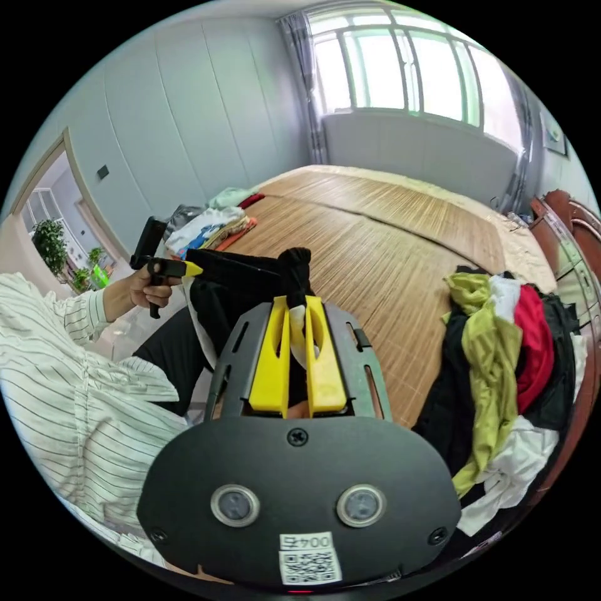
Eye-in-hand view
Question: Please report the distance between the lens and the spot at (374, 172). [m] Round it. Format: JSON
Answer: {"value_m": 1.2}

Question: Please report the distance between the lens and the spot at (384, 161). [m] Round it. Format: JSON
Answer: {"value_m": 1.6}

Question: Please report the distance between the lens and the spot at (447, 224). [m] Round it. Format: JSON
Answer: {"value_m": 0.7}

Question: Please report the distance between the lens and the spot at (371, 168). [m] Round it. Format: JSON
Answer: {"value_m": 1.8}

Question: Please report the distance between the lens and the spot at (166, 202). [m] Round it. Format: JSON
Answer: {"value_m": 1.3}

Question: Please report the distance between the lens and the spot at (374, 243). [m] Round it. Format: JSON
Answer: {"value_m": 0.6}

